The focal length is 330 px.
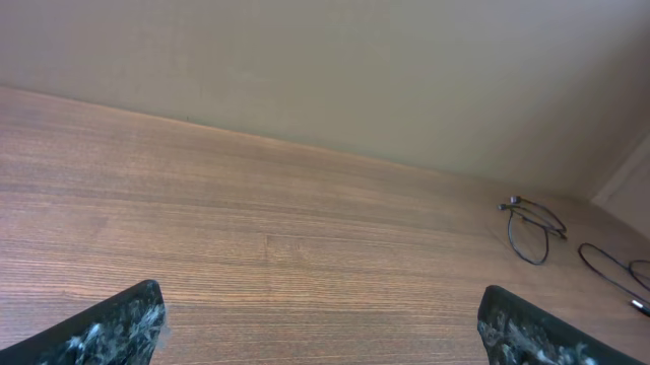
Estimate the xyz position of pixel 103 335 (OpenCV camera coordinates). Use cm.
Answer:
(-4.8, 3.3, 7.0)

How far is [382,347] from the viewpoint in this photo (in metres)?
0.301

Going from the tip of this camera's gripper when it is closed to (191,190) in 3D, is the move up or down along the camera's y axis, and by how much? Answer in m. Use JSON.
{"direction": "up", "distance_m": 0.025}

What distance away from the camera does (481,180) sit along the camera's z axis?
31.30 inches

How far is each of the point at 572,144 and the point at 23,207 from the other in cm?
104.5

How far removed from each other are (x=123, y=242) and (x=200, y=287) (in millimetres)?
90

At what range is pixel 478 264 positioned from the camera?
471 millimetres

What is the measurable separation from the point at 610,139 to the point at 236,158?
0.928 metres

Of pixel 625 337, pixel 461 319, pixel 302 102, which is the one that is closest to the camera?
pixel 461 319

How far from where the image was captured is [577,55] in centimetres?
68.4

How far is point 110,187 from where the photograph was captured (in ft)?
1.221

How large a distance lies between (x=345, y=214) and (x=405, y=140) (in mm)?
304

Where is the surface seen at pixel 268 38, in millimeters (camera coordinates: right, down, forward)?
(-95, -242, 544)

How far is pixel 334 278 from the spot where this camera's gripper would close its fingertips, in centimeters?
27.3

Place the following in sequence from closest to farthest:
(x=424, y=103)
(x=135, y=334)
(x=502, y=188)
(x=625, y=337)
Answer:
(x=135, y=334) < (x=625, y=337) < (x=424, y=103) < (x=502, y=188)

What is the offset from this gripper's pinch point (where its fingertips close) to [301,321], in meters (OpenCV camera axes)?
(-0.021, 0.092, 0.203)

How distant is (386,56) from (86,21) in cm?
47.9

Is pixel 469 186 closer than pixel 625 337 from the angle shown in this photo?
No

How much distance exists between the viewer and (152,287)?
9.0cm

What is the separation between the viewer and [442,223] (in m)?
0.543

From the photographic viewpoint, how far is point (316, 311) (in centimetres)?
31.3

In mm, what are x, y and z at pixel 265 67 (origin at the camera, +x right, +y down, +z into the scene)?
(-104, -201, 567)

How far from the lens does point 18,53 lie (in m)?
0.479

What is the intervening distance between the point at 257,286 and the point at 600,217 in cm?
93.3

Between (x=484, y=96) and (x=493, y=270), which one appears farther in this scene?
(x=484, y=96)

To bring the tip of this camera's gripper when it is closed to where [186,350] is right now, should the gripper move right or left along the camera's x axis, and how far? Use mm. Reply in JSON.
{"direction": "left", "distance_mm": 104}

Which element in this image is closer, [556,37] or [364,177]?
[364,177]
